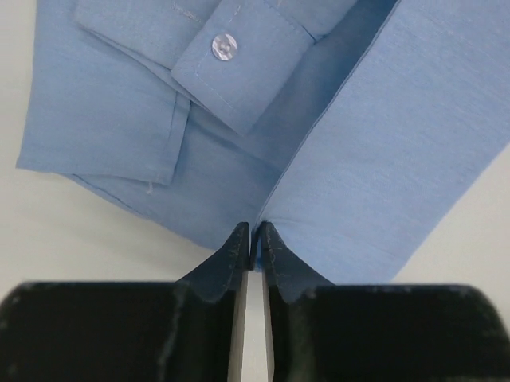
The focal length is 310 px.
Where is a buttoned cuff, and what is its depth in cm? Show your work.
Location: (224, 46)
Endpoints: (202, 29), (281, 87)
Size in the image = √((281 - 202)² + (87 - 29)²) = 98 px
True size ≈ 4.6 cm
Distance = focal length × true size / size in the image = 310 × 4.6 / 98 = 14.6 cm
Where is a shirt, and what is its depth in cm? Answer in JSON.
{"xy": [382, 143], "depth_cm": 15.2}
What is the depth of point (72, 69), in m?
0.185
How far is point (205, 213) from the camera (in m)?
0.210
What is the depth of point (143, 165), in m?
0.204
